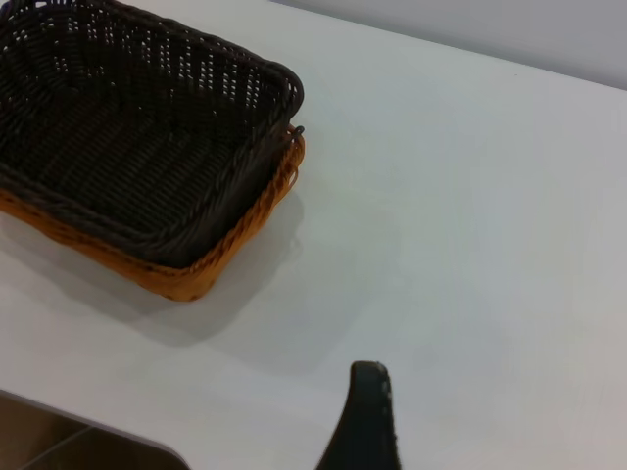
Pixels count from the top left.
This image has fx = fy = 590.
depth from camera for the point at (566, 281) Around 54.0 cm.
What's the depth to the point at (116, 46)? Around 57.7 cm.
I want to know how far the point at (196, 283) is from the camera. Estimated at 45.6 cm.
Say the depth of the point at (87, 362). That's 47.6 cm.
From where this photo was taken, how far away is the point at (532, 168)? Close to 60.5 cm.
